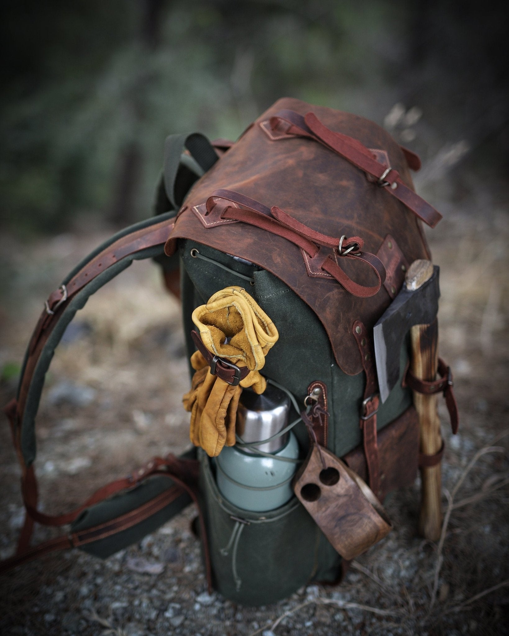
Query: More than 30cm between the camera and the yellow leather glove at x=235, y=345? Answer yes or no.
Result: yes
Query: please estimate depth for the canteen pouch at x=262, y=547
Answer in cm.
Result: The canteen pouch at x=262, y=547 sits about 82.1cm away.
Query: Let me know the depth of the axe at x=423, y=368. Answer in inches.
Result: Estimated at 33.9in.
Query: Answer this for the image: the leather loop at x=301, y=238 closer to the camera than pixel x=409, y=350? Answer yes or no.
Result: yes
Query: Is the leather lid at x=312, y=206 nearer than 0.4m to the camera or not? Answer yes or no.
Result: no
